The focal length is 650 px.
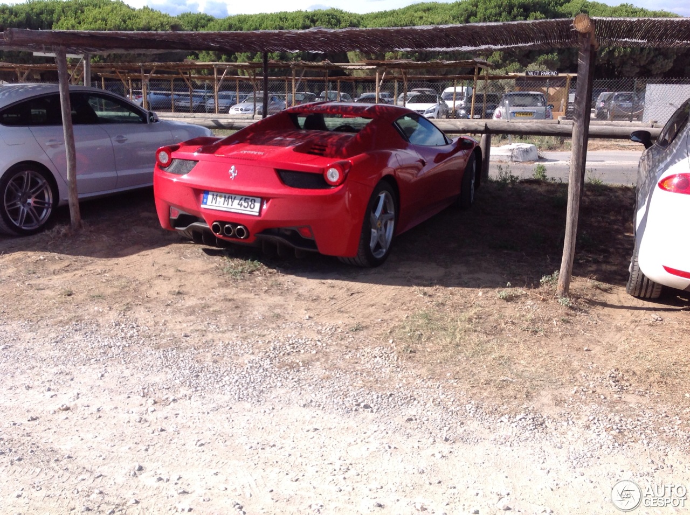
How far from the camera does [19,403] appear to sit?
11.5ft

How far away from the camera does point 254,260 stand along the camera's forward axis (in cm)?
589

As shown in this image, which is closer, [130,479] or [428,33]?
[130,479]

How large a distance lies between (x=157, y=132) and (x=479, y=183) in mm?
4203

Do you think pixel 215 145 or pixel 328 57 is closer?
pixel 215 145

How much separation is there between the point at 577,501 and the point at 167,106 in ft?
96.9

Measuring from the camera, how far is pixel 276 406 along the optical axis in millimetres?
3512

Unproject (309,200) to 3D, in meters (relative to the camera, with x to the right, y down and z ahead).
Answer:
(-0.27, -0.45, 5.09)

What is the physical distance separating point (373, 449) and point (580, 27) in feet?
9.99

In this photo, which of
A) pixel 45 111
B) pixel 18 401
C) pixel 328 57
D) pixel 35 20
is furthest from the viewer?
pixel 35 20

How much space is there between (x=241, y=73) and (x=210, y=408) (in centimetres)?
4243

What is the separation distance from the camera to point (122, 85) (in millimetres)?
34281

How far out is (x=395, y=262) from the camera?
19.7 ft

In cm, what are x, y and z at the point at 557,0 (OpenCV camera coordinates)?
(1413, -1715, 4362)

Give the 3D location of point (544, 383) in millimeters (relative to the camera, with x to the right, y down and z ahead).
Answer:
(1152, 729, 3777)

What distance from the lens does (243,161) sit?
5371 millimetres

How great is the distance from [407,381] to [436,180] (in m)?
3.36

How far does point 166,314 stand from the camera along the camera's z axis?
476 cm

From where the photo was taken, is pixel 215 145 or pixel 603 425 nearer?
pixel 603 425

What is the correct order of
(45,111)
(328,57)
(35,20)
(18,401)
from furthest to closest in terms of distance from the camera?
(35,20)
(328,57)
(45,111)
(18,401)

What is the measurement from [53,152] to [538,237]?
5166 mm

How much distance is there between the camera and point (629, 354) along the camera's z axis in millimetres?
4184

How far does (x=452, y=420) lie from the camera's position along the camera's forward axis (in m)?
3.38
